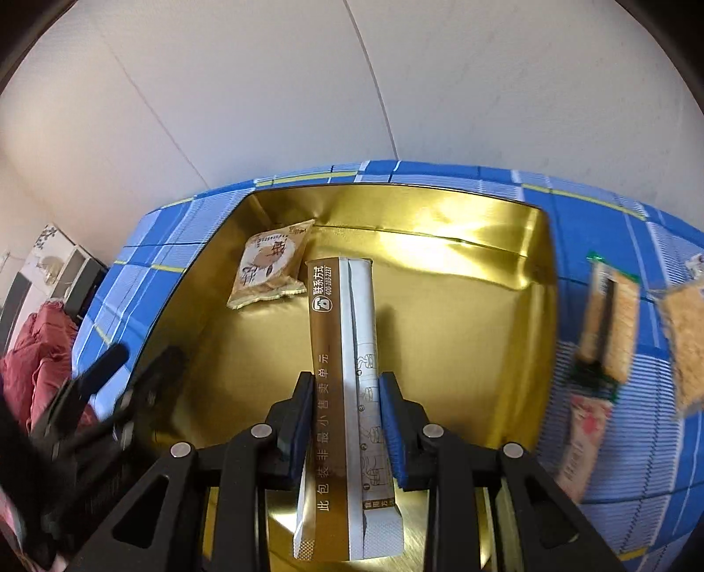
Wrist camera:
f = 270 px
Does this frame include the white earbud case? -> no
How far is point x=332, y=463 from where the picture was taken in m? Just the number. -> 0.095
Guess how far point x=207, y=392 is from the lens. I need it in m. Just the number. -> 0.208
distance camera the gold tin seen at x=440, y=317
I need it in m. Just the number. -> 0.178
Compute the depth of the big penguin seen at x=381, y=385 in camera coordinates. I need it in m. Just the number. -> can't see any big penguin
